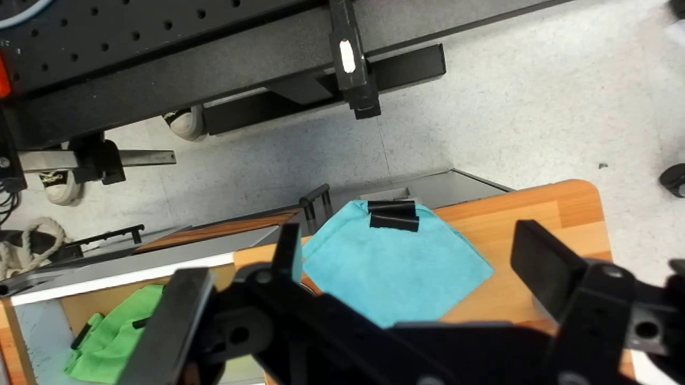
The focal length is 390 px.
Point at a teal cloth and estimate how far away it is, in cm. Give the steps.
Pixel: (400, 273)
Edge pixels: (339, 210), (443, 314)
Size in the image = √((443 − 339)² + (314 − 210)²) = 147 px
Actual size ≈ 15.9 cm
Depth = focal length × actual size ÷ size in the image = 390 × 15.9 ÷ 147 = 42.2 cm
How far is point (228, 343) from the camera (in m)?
0.112
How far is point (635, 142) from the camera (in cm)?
99.1
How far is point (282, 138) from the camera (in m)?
1.070
